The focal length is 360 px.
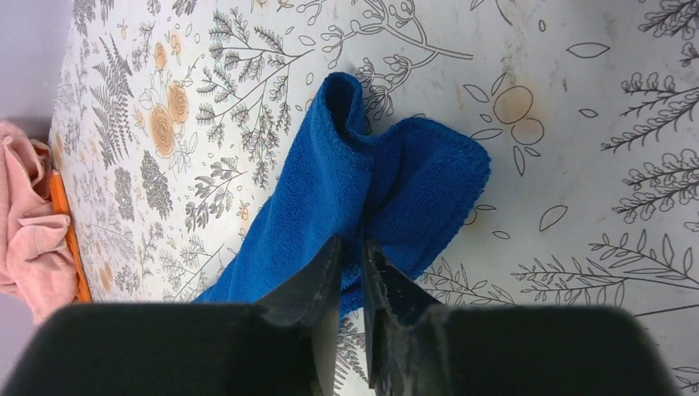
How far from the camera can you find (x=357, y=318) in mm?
188

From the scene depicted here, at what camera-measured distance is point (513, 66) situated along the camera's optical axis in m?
0.114

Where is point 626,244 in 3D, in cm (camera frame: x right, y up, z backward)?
(8.1, -1.2, -10.5)

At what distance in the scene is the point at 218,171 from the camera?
24.5cm

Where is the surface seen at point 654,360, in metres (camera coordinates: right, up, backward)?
(0.026, -0.014, -0.031)

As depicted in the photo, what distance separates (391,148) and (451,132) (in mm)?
22

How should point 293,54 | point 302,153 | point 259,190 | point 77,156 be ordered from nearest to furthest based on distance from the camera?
point 302,153
point 293,54
point 259,190
point 77,156

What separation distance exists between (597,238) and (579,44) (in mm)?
58

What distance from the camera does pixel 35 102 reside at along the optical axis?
1.633ft

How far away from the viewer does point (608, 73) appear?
0.099 m

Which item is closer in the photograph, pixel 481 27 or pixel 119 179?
pixel 481 27

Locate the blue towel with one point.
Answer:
[371, 182]

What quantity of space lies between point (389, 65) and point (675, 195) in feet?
0.332

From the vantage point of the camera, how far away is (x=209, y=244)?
277 mm

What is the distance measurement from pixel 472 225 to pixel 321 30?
108mm

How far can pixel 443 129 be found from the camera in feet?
0.427

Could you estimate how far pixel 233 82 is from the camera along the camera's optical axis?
0.694ft

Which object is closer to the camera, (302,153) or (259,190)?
(302,153)
